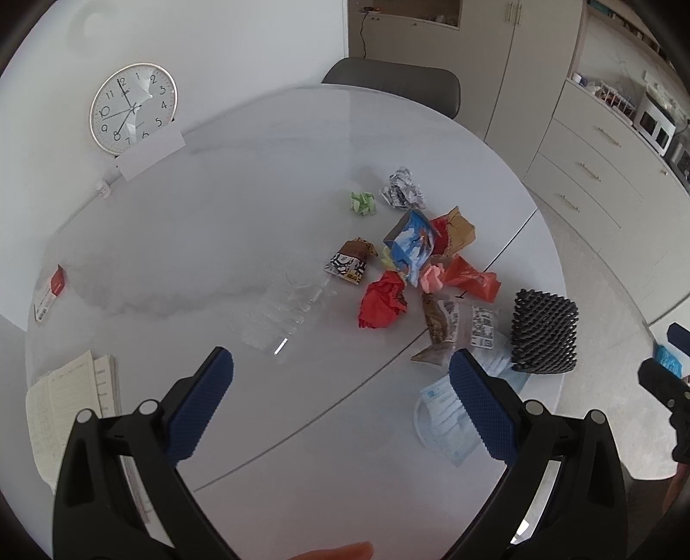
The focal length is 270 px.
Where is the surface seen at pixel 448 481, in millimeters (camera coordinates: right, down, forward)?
(117, 217, 209)

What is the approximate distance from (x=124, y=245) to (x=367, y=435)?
519 mm

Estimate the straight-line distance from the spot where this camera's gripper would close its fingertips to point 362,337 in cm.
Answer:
17.1

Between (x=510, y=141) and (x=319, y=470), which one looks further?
(x=510, y=141)

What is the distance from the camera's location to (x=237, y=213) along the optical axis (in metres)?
0.40

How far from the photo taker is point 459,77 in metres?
1.34

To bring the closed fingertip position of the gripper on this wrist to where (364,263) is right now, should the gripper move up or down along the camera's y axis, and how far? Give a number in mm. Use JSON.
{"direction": "up", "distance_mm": 56}

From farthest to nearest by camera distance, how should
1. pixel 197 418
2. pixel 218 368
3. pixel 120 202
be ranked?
pixel 120 202, pixel 218 368, pixel 197 418

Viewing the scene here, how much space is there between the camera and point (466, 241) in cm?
31.7

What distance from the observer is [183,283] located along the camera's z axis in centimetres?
33.9

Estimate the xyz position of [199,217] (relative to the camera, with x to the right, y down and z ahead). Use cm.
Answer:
(-24.1, -10.9, 40.2)

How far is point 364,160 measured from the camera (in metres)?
0.46

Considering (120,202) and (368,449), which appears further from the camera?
(120,202)

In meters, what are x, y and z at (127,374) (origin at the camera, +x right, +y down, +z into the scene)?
(-0.300, 0.131, 0.269)

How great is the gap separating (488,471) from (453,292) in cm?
23.3

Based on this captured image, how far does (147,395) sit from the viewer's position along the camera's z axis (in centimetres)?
25.7

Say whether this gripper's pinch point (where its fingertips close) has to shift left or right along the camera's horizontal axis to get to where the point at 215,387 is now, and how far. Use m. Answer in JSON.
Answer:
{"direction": "left", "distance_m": 0.050}

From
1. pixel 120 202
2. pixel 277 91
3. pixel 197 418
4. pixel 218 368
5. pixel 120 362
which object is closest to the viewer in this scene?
pixel 197 418

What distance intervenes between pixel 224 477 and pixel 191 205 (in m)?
0.44

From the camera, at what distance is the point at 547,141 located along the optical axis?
1138 millimetres

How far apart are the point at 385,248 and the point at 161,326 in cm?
32.2

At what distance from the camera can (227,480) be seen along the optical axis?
213mm

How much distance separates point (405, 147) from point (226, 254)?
399 mm

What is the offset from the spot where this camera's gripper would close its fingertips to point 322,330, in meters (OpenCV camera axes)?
(-0.020, 0.022, 0.172)

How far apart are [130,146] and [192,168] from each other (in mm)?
237

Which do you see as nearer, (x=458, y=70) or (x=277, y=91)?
(x=277, y=91)

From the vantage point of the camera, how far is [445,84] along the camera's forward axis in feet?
2.02
